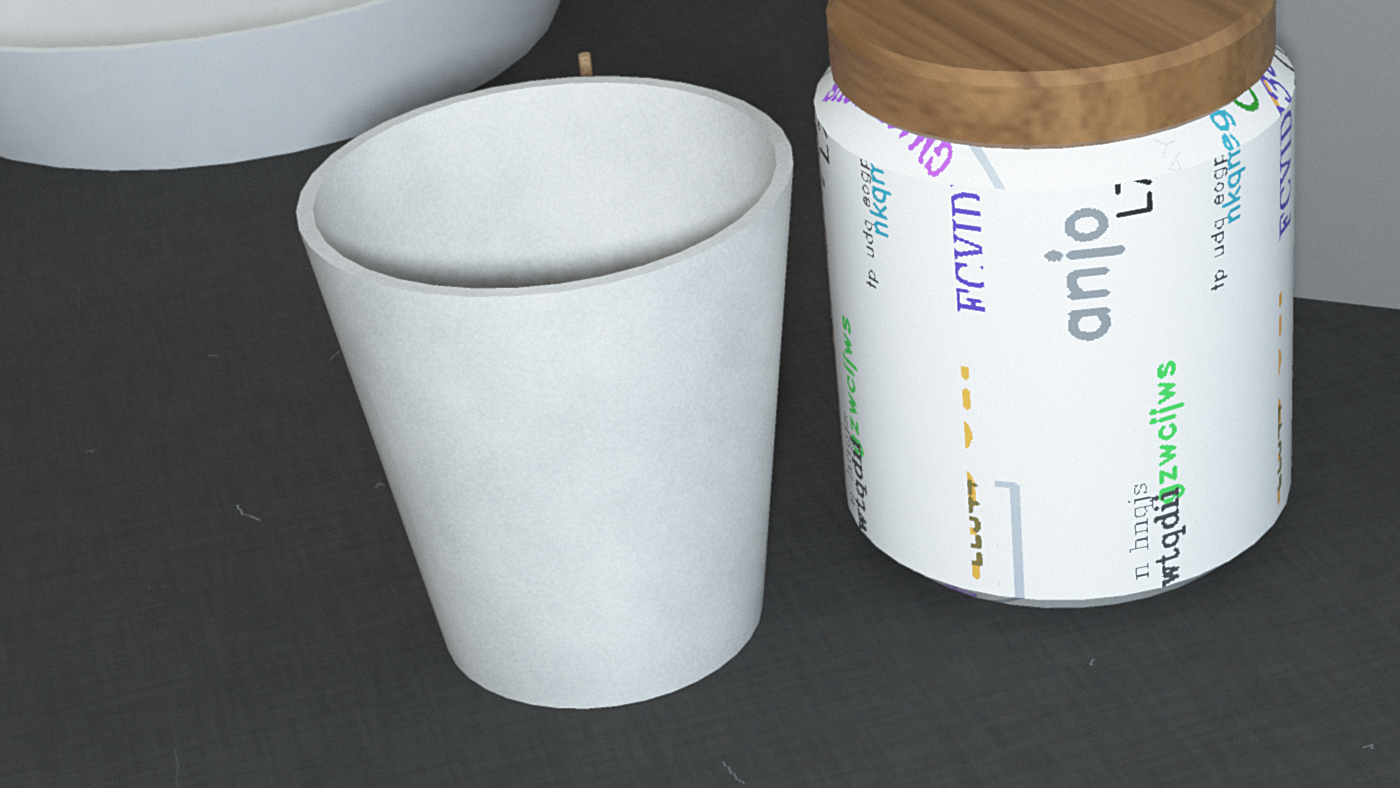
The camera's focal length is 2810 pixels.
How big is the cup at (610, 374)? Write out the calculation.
Real size ≈ 11.9 cm
Opposite edges: (508, 85), (715, 669)
Apparent size = √((715 - 508)² + (669 - 85)²) = 620 px
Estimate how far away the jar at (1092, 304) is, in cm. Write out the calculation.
Real size ≈ 8.7 cm
Opposite edges: (831, 304), (1292, 304)
Apparent size = 1292 - 831 = 461 px
Distance = focal length · real size / apparent size = 2810 · 8.7 / 461 = 53.0 cm
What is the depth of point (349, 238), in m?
0.523
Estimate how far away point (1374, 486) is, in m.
0.566
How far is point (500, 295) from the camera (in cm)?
46.8
